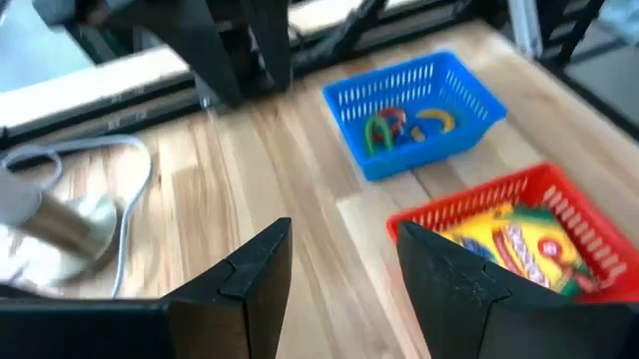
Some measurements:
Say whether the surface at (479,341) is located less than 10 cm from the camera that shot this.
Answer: yes
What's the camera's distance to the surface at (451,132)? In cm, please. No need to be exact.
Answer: around 30 cm
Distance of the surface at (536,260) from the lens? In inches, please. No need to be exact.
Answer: around 10 in
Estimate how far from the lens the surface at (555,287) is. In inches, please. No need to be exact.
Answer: around 9 in
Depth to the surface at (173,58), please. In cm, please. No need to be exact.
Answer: around 51 cm
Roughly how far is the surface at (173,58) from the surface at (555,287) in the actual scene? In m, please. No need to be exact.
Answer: around 0.56 m
